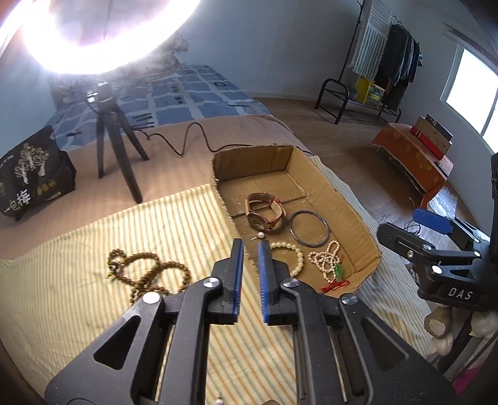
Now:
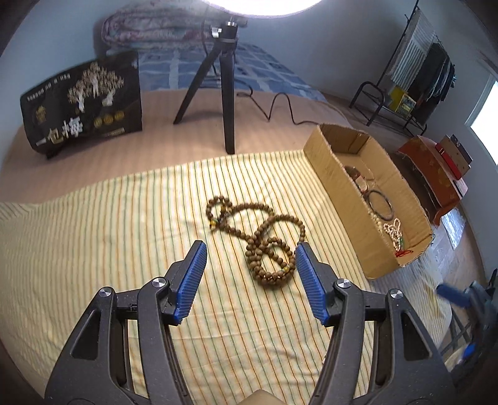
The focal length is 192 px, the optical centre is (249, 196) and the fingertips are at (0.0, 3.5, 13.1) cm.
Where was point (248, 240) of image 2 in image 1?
[136, 287]
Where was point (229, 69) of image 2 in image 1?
[113, 127]
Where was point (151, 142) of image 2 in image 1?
[78, 201]
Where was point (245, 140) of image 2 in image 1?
[152, 185]
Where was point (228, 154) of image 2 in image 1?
[133, 205]
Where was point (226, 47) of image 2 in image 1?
[109, 105]
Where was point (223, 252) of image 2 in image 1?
[119, 298]
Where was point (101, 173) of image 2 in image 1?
[46, 233]
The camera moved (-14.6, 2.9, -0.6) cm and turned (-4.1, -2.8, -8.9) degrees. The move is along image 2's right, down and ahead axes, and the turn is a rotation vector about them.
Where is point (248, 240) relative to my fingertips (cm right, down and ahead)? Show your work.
Match in image 1: (136, 287)
Lens distortion: too large to triangulate
Depth: about 21.0 cm
Right of the camera = (x - centre x) * depth / focal length = (248 - 249) * 21.0 / 192 = -0.1 cm
Down from the camera = (y - centre y) * depth / focal length = (240 - 196) * 21.0 / 192 = 4.8 cm
Offset = (right, down, depth) - fingertips = (-0.1, 4.8, 21.0) - (0.0, 3.5, 13.1) = (-0.1, 1.3, 7.9) cm
If I closed now, would that point be between the fingertips? no
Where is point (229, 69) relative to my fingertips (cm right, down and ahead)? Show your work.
Match in image 1: (113, 127)
Lens distortion: too large to triangulate
Depth: about 22.6 cm
Right of the camera: about -2.8 cm
Down from the camera: about -17.9 cm
Offset = (right, down, depth) - fingertips = (-2.8, -17.9, 22.6) - (0.0, 3.5, 13.1) = (-2.8, -21.4, 9.5) cm
If I closed now, would that point be between the fingertips? no
